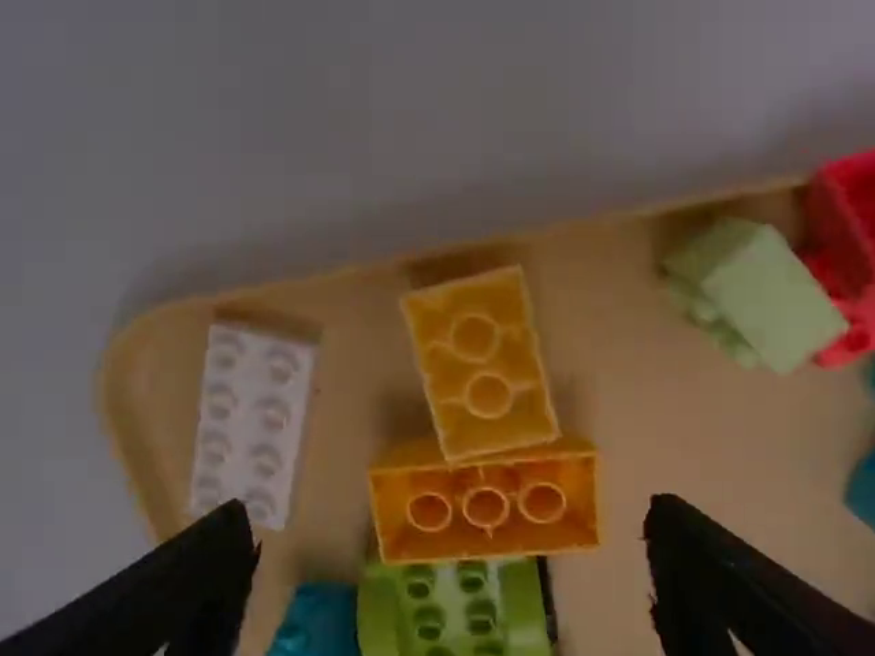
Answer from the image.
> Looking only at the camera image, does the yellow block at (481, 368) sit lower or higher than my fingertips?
In the camera image, the yellow block at (481, 368) appears higher than the fingertips.
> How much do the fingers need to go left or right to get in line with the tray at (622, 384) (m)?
0.053 m to the right to line up with the tray at (622, 384).
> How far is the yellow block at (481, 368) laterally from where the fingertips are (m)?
Close to 0.008 m to the right.
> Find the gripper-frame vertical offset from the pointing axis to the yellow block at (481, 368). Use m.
It's 0.002 m up.
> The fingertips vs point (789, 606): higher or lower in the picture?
In the picture, the fingertips appear higher than point (789, 606).
